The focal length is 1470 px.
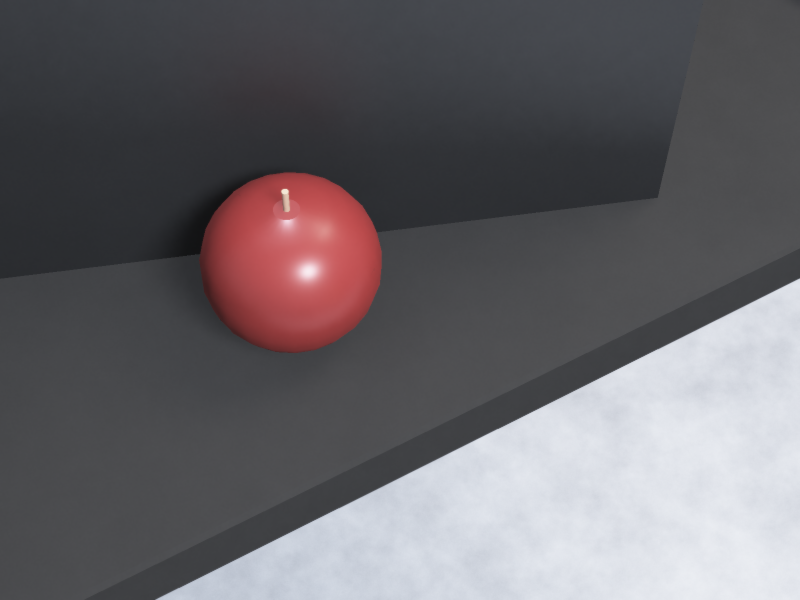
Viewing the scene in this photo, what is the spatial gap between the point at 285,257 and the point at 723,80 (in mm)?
246

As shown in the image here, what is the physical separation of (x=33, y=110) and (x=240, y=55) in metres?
0.077

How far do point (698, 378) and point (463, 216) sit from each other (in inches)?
33.37

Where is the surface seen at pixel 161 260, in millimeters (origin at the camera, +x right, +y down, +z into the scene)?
(-98, -16, 601)

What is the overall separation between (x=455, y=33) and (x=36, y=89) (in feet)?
0.490

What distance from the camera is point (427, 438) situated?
0.561 metres

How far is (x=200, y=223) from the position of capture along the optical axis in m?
0.587

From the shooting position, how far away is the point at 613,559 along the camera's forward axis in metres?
1.298

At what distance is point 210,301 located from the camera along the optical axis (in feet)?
1.809

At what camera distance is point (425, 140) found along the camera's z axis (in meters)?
0.569

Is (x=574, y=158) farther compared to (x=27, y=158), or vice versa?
(x=574, y=158)

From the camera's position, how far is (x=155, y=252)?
598mm

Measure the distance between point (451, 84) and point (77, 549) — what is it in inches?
8.57

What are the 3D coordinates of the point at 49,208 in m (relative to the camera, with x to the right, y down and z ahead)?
(-0.135, -0.035, 0.566)

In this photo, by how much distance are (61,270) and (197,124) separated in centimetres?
9.9

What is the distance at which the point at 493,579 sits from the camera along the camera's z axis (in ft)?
4.219

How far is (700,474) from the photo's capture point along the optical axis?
4.425ft

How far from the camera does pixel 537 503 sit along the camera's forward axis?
4.364 feet

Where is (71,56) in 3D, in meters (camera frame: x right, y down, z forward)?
(-0.113, -0.084, 0.504)

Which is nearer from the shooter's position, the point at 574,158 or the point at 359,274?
the point at 359,274
